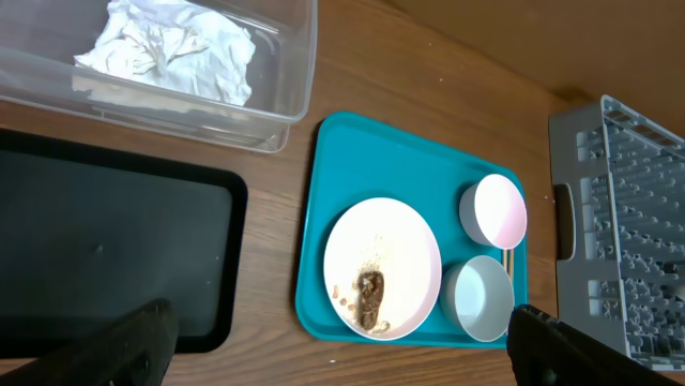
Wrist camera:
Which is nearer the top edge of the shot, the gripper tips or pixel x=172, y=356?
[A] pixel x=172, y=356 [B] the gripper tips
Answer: [B]
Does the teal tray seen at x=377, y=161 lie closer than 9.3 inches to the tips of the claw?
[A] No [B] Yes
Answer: [A]
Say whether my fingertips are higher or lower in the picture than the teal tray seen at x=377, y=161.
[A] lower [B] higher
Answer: [A]
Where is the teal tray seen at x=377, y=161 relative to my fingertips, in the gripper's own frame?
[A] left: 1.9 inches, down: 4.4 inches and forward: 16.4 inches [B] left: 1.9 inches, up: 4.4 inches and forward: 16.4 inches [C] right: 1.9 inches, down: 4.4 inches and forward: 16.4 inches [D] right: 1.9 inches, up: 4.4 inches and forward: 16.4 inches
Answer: [C]
